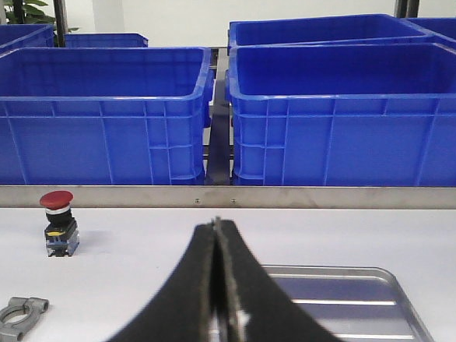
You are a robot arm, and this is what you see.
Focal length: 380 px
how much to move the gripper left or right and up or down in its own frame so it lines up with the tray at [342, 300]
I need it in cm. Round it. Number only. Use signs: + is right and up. (13, -21)
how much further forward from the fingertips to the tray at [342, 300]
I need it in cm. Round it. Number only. 22
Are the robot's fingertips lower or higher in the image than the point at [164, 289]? higher
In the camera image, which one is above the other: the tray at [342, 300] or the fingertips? the fingertips
